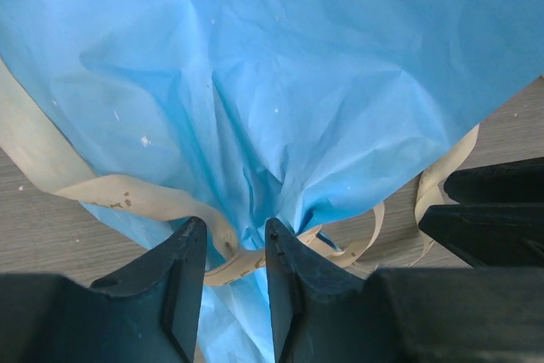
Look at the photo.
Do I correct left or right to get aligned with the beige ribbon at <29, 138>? left
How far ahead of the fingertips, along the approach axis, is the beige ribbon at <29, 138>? about 2.6 cm
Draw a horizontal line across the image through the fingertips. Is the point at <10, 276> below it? yes
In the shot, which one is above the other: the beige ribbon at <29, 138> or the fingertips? the beige ribbon at <29, 138>
